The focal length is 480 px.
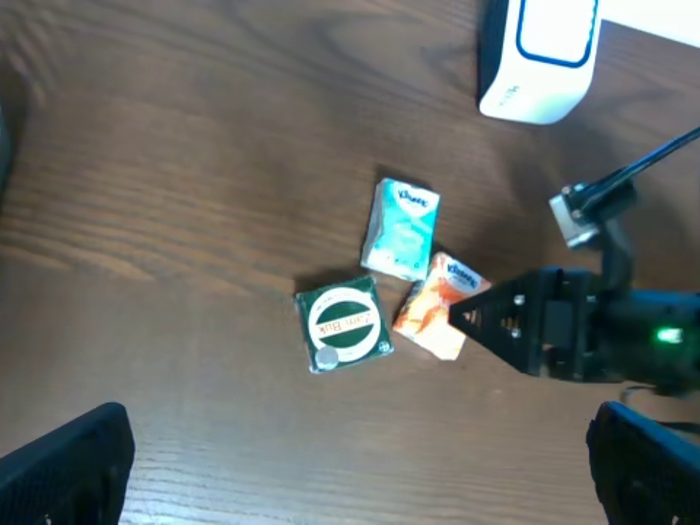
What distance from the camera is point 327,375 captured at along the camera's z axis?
376mm

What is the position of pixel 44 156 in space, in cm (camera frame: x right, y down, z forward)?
(-23.4, -8.1, 36.4)

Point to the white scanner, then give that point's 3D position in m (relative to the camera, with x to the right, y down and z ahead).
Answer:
[538,54], at (0.161, -0.177, 0.399)

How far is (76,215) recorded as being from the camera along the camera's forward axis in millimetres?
361

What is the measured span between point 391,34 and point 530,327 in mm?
314

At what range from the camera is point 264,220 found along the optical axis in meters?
0.390

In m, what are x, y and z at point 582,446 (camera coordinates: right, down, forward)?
(0.204, 0.162, 0.409)

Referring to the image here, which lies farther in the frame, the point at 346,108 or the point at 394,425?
the point at 346,108

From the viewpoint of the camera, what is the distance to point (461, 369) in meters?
0.400

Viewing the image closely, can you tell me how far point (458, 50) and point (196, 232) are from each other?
30.6 centimetres

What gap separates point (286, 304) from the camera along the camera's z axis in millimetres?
380

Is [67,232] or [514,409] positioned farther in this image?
[514,409]

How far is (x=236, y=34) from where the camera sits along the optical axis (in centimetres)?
41.6

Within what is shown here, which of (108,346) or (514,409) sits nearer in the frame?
(108,346)

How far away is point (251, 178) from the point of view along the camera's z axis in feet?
1.293

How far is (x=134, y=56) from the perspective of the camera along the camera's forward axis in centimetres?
39.4

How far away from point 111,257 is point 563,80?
0.401m

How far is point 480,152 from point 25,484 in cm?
43.3
